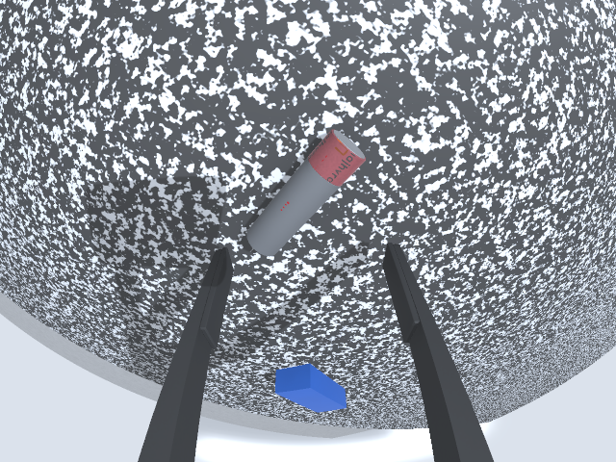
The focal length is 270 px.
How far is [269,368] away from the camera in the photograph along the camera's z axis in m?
0.199

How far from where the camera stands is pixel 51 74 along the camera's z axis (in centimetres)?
6.1

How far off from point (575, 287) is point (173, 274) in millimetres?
305

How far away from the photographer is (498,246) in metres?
0.120

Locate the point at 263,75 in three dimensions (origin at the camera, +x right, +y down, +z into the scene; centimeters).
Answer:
(-1.4, -4.7, 7.4)

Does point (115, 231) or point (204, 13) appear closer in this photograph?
point (204, 13)

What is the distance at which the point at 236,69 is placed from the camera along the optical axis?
0.072 m

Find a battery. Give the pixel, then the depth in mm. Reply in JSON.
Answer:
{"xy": [305, 192], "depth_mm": 84}

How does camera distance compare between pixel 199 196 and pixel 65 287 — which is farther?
pixel 65 287

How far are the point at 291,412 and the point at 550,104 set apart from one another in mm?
380

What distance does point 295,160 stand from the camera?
0.092 meters

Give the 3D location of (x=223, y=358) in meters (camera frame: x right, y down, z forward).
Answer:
(-0.065, 0.098, 0.190)

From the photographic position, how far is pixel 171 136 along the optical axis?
84 millimetres

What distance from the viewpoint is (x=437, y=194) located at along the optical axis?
10.1 cm

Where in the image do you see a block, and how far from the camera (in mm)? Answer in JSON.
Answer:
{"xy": [310, 388], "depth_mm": 177}

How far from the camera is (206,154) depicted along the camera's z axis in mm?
90

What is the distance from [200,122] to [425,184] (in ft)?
0.278

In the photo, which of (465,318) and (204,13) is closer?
(204,13)

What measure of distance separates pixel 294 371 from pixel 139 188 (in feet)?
0.554
